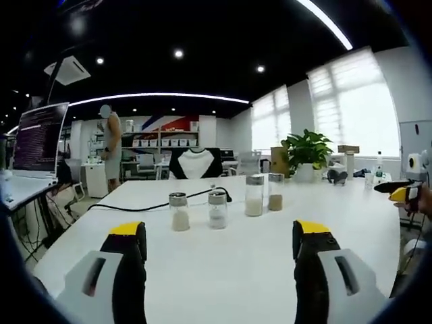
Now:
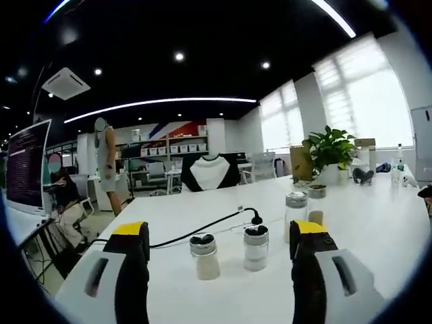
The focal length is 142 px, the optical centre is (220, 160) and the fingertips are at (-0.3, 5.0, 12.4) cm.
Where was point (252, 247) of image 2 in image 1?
[213, 207]
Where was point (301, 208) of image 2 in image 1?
[257, 185]
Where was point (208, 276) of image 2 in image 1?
[180, 228]
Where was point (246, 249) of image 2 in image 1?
[210, 210]
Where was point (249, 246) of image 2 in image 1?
[211, 207]
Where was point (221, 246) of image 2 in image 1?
[194, 213]
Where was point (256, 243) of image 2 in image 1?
[216, 203]
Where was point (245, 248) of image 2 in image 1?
[209, 209]
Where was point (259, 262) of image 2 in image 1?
[219, 221]
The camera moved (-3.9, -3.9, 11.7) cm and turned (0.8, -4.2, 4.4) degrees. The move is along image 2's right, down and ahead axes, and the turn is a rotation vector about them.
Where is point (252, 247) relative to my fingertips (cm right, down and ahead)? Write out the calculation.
Same point in image 1: (213, 207)
Lens distortion: too large to triangulate
Depth ~ 21.0 cm
Right of the camera ~ 5.6 cm
Down from the camera ~ 15.1 cm
Offset = (right, down, depth) - fingertips = (5.6, 15.1, 21.0) - (-0.3, 5.0, 12.4) = (5.9, 10.1, 8.6) cm
Between the fingers? no
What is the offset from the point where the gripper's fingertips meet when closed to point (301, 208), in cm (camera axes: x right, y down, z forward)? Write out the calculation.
Same point in image 1: (257, 185)
Lens distortion: too large to triangulate
Depth ~ 26.6 cm
Right of the camera ~ 18.1 cm
Down from the camera ~ 10.5 cm
Offset = (right, down, depth) - fingertips = (18.1, 10.5, 26.6) - (-0.3, 5.0, 12.4) = (18.4, 5.5, 14.2) cm
Between the fingers? no
